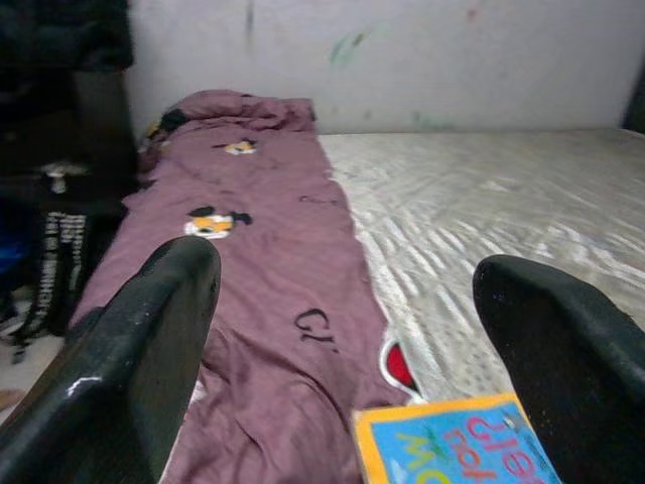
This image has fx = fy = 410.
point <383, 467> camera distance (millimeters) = 356
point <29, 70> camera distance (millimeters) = 878
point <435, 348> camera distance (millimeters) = 516
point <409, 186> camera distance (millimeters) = 1010
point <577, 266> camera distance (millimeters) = 691
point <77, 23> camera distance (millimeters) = 876
